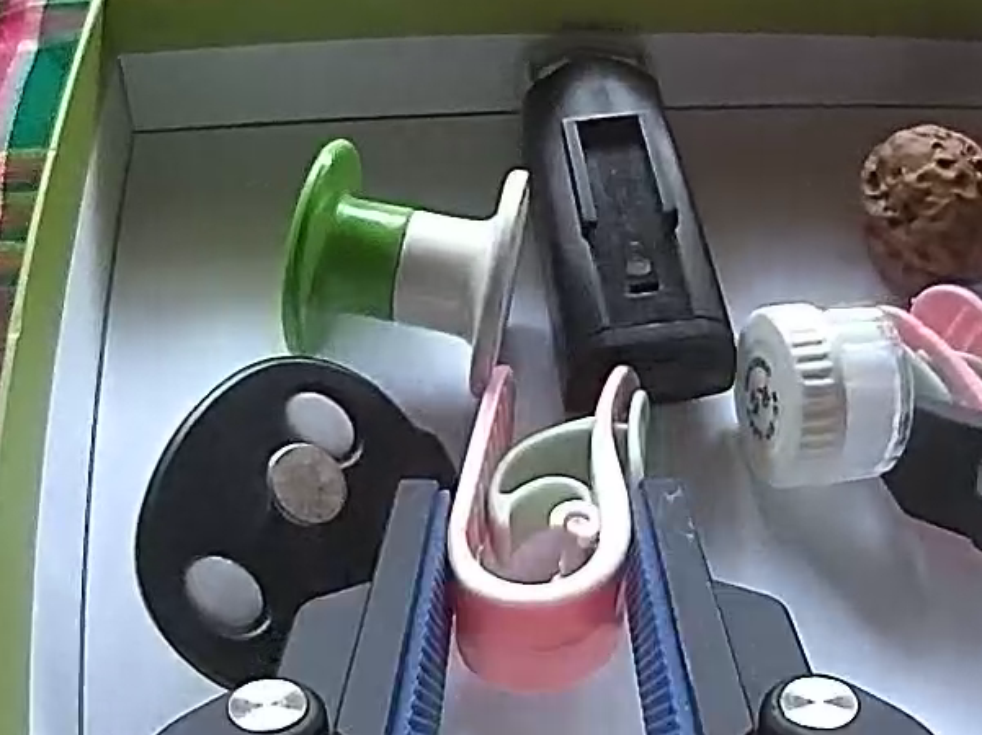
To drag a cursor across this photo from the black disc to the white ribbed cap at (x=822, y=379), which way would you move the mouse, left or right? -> Right
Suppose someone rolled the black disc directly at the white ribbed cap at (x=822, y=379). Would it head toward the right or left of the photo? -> Right
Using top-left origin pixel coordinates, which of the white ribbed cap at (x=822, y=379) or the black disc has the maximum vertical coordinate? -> The black disc
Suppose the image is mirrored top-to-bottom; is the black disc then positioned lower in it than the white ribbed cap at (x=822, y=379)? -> No
